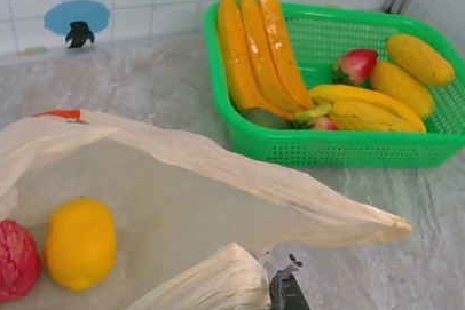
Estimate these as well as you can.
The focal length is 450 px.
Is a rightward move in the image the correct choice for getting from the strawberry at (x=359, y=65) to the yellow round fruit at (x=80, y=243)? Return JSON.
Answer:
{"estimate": "no"}
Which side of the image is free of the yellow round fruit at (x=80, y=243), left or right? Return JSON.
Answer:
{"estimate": "right"}
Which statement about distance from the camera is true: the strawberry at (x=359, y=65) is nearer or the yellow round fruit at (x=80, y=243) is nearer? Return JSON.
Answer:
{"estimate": "the yellow round fruit is nearer"}
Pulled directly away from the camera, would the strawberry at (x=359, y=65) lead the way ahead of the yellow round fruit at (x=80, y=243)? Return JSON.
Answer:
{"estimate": "yes"}
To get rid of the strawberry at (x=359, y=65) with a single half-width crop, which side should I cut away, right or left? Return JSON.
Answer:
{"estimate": "right"}
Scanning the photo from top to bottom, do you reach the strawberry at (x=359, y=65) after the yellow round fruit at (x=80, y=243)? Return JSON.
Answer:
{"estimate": "no"}
